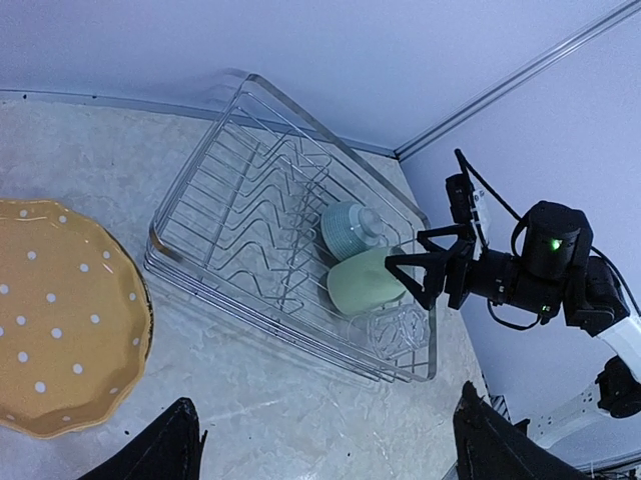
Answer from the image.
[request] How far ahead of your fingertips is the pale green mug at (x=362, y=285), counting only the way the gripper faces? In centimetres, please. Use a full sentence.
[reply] The fingertips would draw even with the pale green mug at (x=362, y=285) after a forward move of 33.0 cm.
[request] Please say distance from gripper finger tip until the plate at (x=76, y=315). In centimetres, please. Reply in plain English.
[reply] Straight-line range from the fingertips to the plate at (x=76, y=315): 24.3 cm.
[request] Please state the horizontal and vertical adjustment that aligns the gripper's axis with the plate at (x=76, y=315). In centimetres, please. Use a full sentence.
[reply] To center the plate at (x=76, y=315) on the tool axis, the gripper moves 19.8 cm left and 7.0 cm down.
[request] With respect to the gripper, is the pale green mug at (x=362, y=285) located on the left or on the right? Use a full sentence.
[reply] To line up with the pale green mug at (x=362, y=285), the gripper must shift right.
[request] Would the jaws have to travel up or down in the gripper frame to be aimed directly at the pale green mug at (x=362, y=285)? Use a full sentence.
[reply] For pointing at the pale green mug at (x=362, y=285), the required vertical shift in the gripper frame is down.
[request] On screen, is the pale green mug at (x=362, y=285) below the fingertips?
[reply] No.
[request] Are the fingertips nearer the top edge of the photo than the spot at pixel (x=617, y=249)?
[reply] No.
